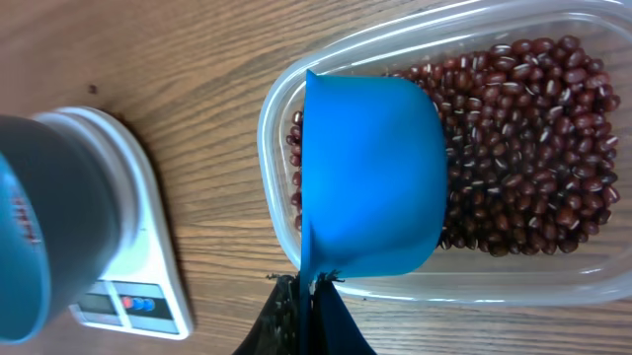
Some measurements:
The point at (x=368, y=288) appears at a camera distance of 22.2 cm.
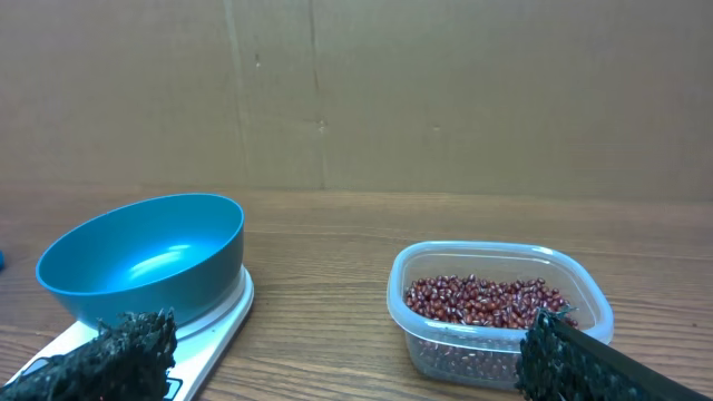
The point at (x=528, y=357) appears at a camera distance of 9.7 cm.
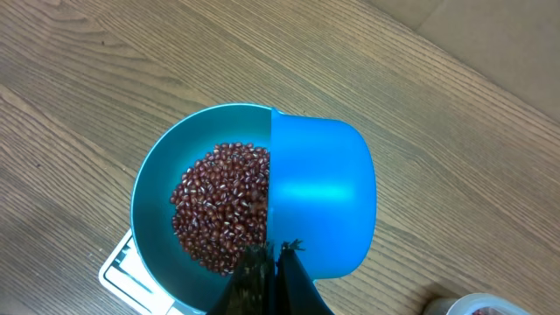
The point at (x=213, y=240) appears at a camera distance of 25.8 cm.
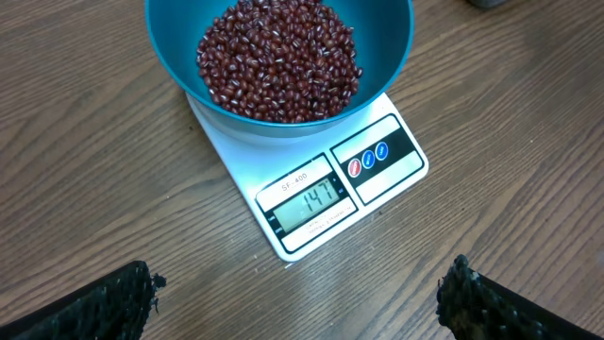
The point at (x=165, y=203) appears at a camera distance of 25.2 cm.
